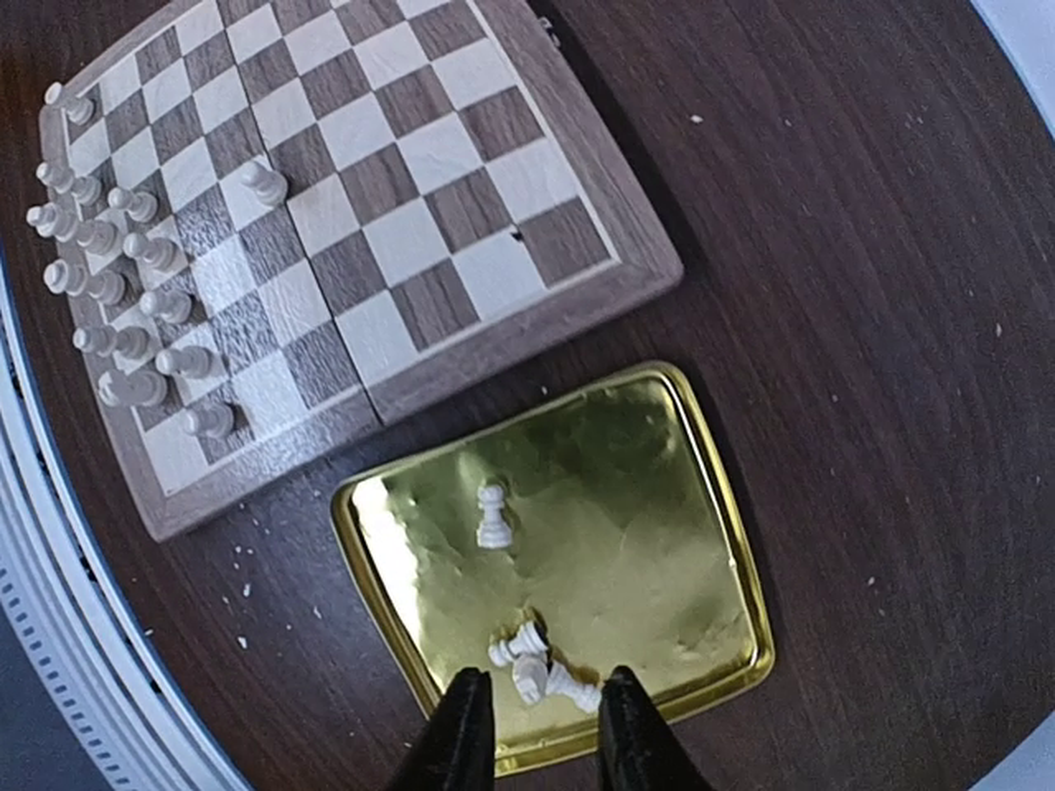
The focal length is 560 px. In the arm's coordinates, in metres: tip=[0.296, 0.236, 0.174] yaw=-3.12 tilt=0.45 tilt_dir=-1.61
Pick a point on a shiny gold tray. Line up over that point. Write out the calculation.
Shiny gold tray: pixel (632, 561)
Going straight down, the gripper lands at: (533, 521)
Gap right in the image ≈ 0.047 m
Gap up in the image ≈ -0.022 m
Image right, in the arm's axes = (cos(yaw), sin(yaw)) = (cos(-3.12), sin(-3.12)) = (-1.000, -0.022)
Image up, in the arm's axes = (-sin(yaw), cos(yaw)) = (0.022, -1.000)
Move = gap right × image right + gap up × image up = 0.047 × (-1.000, -0.022) + (-0.022) × (0.022, -1.000) = (-0.047, 0.021) m
Goal = tip + move = (0.296, 0.236) + (-0.047, 0.021) = (0.249, 0.257) m
Distance to move = √((-0.047)² + 0.021²) = 0.051 m
Lined up to begin with (within 0.02 m)? 0.051 ≥ 0.02, so no
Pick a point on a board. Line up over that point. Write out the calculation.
Board: pixel (467, 221)
Going straight down, the gripper lands at: (533, 521)
Gap right in the image ≈ -0.025 m
Gap up in the image ≈ 0.131 m
Image right, in the arm's axes = (cos(yaw), sin(yaw)) = (cos(-3.12), sin(-3.12)) = (-1.000, -0.022)
Image up, in the arm's axes = (-sin(yaw), cos(yaw)) = (0.022, -1.000)
Move = gap right × image right + gap up × image up = -0.025 × (-1.000, -0.022) + 0.131 × (0.022, -1.000) = (0.028, -0.130) m
Goal = tip + move = (0.296, 0.236) + (0.028, -0.130) = (0.324, 0.106) m
Distance to move = √(0.028² + (-0.130)²) = 0.133 m
Lined up to begin with (within 0.02 m)? 0.133 ≥ 0.02, so no
